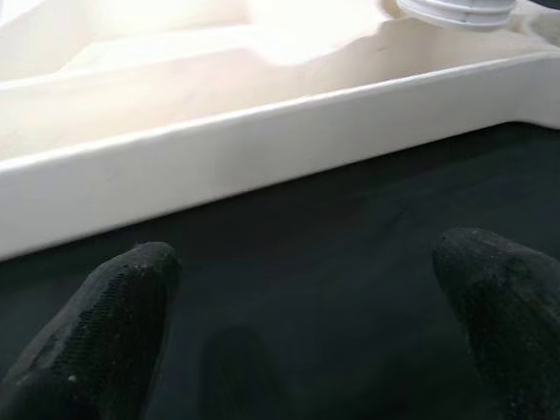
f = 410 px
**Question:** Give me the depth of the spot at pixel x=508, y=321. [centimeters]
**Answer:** Roughly 7.4 centimeters

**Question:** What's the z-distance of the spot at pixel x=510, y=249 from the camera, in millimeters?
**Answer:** Roughly 79 millimeters

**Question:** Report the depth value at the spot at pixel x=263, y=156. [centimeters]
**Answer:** Roughly 17.2 centimeters

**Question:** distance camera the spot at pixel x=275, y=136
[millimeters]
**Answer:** Roughly 166 millimeters

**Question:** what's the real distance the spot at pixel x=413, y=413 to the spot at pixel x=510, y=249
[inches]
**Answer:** Roughly 2.8 inches

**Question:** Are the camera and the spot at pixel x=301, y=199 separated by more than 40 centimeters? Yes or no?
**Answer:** No

